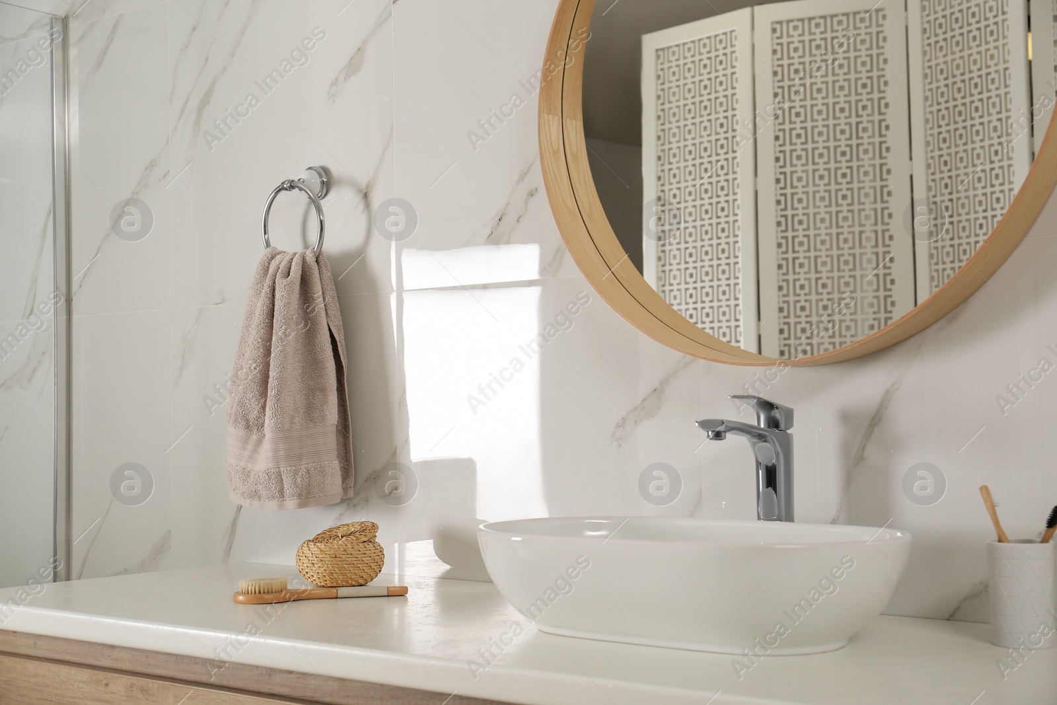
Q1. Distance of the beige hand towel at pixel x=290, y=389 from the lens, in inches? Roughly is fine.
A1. Approximately 79 inches.

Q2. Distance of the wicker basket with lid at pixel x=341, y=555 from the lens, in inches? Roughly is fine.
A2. Approximately 72 inches.

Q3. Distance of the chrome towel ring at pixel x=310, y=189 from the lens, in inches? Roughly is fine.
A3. Approximately 84 inches.

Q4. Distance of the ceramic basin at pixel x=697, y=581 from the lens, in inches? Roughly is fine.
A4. Approximately 57 inches.

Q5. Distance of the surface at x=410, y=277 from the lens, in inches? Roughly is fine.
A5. Approximately 81 inches.

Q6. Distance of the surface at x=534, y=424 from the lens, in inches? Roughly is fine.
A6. Approximately 76 inches.

